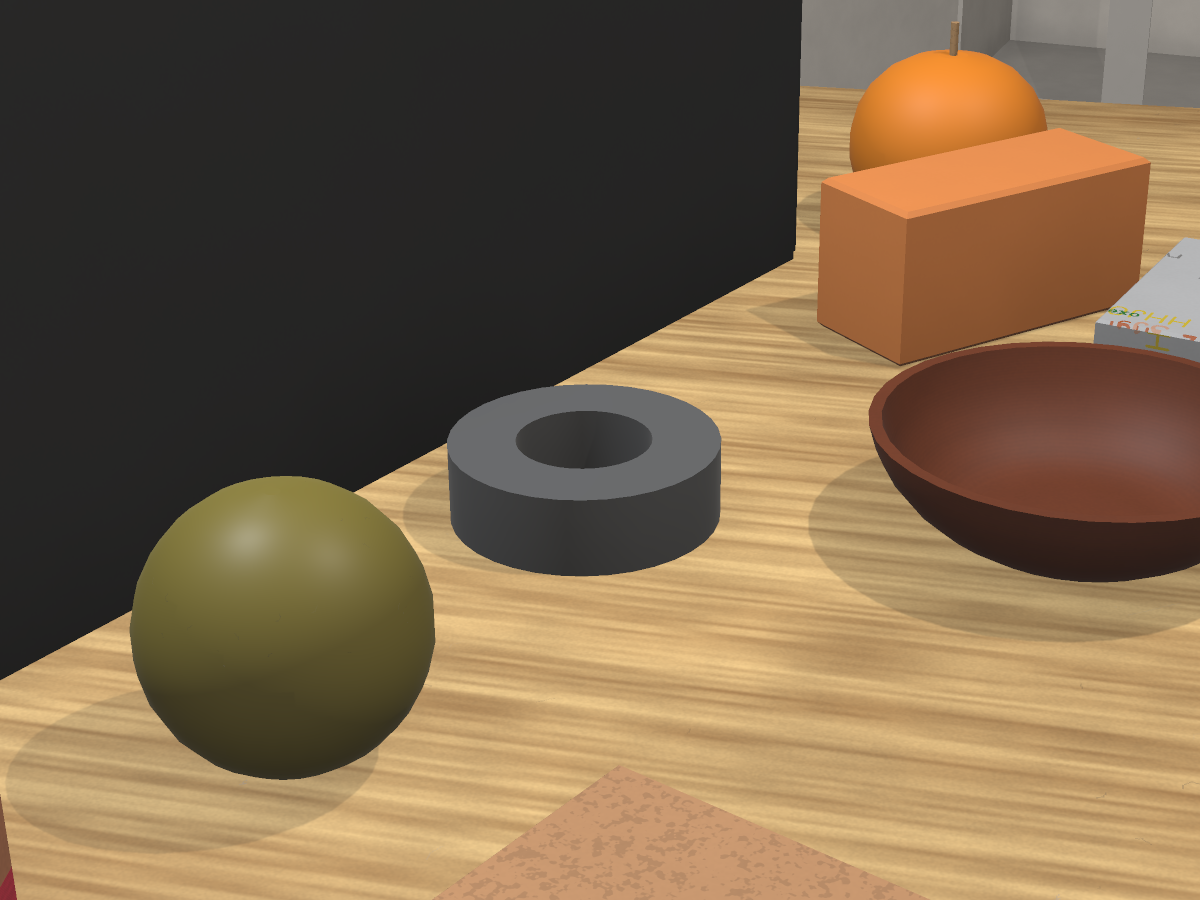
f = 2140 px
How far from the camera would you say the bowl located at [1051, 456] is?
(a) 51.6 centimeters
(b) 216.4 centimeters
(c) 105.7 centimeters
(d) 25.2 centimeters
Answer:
a
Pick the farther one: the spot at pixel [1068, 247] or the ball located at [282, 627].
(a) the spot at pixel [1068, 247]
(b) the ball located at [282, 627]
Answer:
a
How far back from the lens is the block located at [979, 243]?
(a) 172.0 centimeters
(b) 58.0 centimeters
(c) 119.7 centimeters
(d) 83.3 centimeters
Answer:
b
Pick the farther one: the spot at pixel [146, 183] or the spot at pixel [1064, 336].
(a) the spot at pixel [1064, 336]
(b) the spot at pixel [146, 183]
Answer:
a
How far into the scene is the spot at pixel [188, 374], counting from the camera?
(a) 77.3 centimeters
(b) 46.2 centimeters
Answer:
b
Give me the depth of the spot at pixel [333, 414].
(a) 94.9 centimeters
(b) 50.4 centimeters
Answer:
b
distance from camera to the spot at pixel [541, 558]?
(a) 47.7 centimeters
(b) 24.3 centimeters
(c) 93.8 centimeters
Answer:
a
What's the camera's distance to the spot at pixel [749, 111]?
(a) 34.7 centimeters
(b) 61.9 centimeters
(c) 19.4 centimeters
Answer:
b
